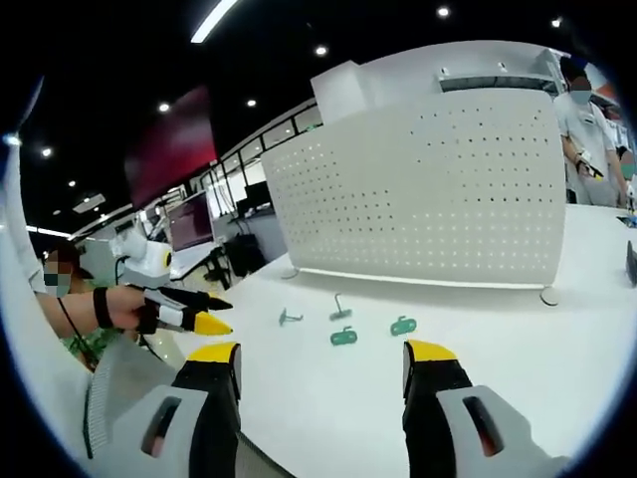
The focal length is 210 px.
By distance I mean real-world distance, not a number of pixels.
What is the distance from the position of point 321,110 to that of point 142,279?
120.45 inches

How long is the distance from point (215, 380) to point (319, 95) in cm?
324.8

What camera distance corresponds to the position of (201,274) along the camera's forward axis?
10.948ft

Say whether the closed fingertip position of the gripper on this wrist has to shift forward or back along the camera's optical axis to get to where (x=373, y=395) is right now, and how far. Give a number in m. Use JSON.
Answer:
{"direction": "forward", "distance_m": 0.088}

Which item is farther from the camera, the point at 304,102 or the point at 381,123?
the point at 304,102

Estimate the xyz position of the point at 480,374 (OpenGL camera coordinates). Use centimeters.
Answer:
(20.7, -16.8, -17.6)

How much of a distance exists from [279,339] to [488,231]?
44.1 centimetres

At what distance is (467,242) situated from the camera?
32.5cm

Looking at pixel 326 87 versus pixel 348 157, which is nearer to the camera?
pixel 348 157

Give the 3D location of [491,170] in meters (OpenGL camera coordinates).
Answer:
(0.282, 0.126, -0.248)

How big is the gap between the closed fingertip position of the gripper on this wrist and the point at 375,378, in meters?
0.18

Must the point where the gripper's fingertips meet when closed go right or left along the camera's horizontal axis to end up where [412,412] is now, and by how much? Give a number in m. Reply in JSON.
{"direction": "right", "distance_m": 0.027}

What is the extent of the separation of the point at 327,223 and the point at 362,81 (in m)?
2.77

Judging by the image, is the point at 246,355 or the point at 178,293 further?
the point at 246,355

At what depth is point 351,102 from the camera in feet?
7.40

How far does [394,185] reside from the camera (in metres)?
0.37

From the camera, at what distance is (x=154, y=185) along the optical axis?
2.180ft

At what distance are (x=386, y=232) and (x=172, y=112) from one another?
2.951 feet

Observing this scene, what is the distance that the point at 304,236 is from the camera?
581 millimetres

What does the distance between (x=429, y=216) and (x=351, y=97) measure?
2.66 metres

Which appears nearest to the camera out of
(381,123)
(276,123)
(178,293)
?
(178,293)

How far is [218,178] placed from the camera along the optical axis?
5506 millimetres

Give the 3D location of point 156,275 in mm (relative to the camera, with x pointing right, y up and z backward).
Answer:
(-226, -40, -221)

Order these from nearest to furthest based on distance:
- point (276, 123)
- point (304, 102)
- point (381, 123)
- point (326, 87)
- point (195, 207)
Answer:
1. point (381, 123)
2. point (195, 207)
3. point (326, 87)
4. point (304, 102)
5. point (276, 123)

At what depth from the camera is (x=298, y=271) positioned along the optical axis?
0.65 m

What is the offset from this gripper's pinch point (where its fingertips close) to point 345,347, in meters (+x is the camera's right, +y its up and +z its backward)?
(0.028, -0.110, -0.189)

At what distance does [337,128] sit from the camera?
0.39m
